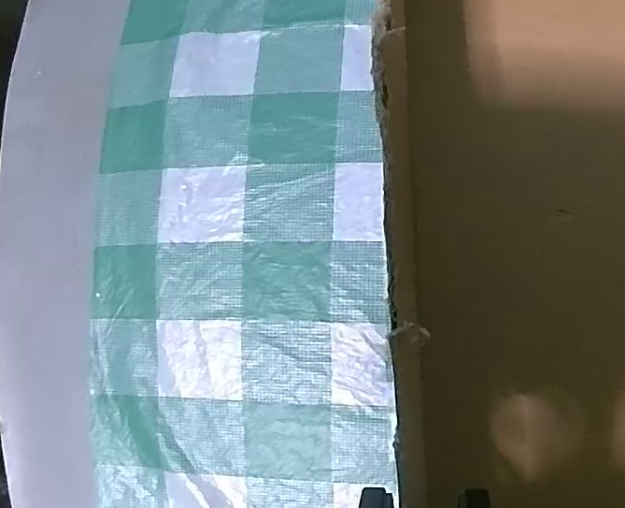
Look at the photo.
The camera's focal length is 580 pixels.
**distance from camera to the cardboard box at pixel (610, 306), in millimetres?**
Around 187 millimetres.

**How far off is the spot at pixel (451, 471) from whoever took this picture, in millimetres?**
Around 190 millimetres.

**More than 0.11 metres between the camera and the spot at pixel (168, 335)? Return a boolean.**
True

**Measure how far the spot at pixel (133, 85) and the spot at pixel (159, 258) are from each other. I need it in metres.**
Around 0.078 metres.

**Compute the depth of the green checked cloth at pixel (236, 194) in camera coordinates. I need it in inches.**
Around 8.7 inches.

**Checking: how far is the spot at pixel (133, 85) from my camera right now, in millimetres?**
Around 236 millimetres.

